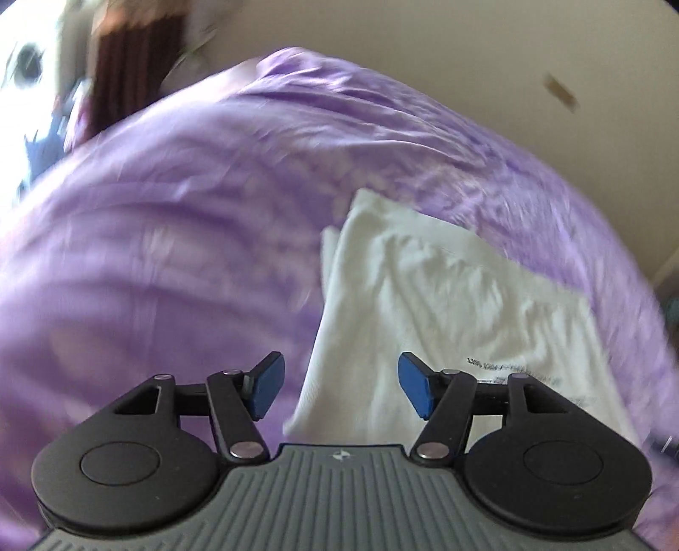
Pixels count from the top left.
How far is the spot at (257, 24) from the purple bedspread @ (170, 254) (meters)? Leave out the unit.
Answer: 1.762
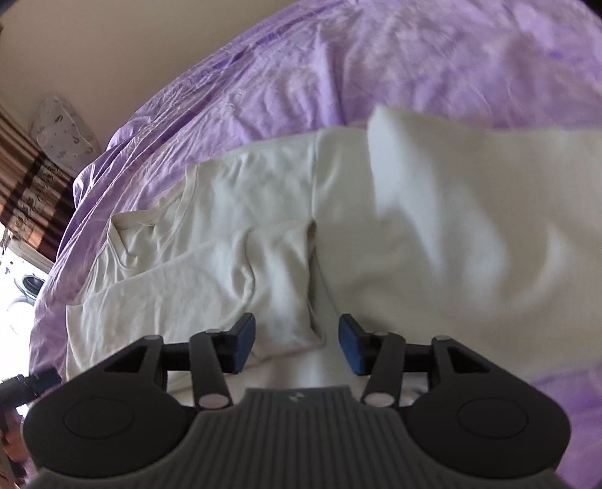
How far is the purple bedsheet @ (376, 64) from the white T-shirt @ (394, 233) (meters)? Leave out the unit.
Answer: 0.216
